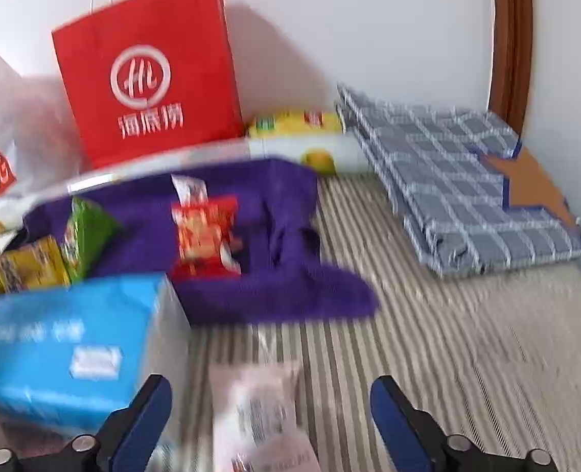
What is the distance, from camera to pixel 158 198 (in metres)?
0.350

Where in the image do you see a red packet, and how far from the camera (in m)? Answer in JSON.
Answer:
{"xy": [204, 233], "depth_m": 0.235}

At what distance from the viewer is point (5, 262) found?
197 mm

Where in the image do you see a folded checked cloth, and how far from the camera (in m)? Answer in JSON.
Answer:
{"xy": [469, 182], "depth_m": 0.311}

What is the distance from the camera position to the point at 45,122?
35.3 cm

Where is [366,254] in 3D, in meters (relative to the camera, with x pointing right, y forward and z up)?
(0.065, 0.264, -0.015)

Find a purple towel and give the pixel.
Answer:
[265, 227]

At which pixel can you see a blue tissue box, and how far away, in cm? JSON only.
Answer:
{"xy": [66, 345], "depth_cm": 12.2}

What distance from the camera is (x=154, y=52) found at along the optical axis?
319mm

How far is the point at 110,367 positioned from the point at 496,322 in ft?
0.828

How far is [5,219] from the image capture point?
34.2 centimetres

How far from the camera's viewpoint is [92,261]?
25.2 centimetres

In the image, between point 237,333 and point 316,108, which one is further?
point 316,108

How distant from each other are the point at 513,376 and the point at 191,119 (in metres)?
0.428

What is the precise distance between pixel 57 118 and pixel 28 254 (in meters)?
0.293

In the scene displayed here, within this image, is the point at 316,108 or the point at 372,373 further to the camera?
the point at 316,108

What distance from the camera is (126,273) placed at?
251 millimetres

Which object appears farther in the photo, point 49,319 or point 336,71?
point 336,71

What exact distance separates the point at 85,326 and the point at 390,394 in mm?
146

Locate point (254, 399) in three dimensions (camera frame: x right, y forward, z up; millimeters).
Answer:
(-20, 160, -92)

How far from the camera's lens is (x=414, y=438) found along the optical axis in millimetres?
67

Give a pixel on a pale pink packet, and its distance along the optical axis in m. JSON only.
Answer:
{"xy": [260, 427], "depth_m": 0.146}
